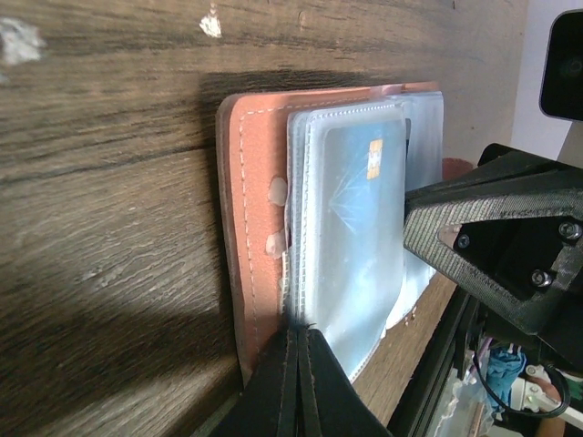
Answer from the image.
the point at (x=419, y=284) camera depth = 17 cm
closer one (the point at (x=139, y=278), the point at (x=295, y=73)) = the point at (x=139, y=278)
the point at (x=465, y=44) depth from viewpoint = 24 cm
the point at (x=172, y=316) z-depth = 7 cm
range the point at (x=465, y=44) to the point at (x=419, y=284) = 17 cm
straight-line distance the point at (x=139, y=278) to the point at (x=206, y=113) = 3 cm
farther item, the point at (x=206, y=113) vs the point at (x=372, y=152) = the point at (x=372, y=152)
